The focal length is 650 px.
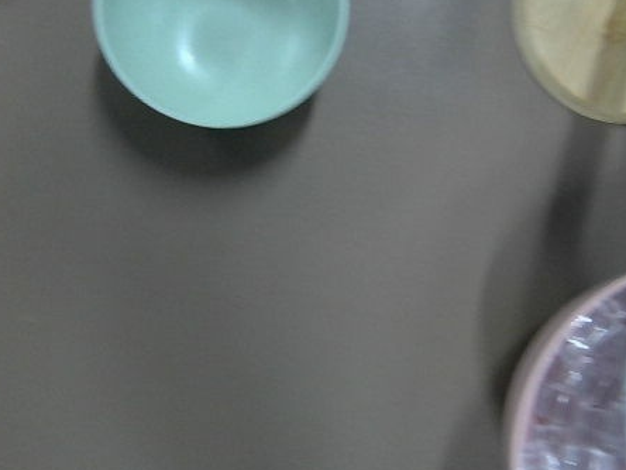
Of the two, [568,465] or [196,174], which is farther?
[196,174]

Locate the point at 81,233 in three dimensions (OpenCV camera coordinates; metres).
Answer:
(-0.141, -0.001, 0.405)

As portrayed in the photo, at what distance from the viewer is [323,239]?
0.408 metres

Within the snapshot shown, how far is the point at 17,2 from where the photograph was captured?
16.02 inches

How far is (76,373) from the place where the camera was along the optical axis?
40.3cm

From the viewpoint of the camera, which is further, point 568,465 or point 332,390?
point 332,390

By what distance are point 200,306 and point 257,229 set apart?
5.9 centimetres

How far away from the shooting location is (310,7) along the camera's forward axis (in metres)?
0.387

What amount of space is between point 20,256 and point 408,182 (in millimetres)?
241

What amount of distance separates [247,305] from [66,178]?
13.4cm

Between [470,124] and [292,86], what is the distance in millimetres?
119

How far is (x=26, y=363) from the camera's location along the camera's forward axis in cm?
40.2

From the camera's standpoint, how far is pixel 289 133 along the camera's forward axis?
408 mm

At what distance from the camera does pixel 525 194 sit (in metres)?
0.411

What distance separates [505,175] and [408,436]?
0.578ft

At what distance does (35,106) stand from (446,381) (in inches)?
12.00

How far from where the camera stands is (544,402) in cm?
38.5

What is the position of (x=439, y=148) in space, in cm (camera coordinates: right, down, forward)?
(8.0, -5.5, 41.0)

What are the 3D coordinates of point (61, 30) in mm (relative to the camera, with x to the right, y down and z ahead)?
(-154, -126, 407)

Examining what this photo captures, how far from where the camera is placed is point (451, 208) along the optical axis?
1.345 ft
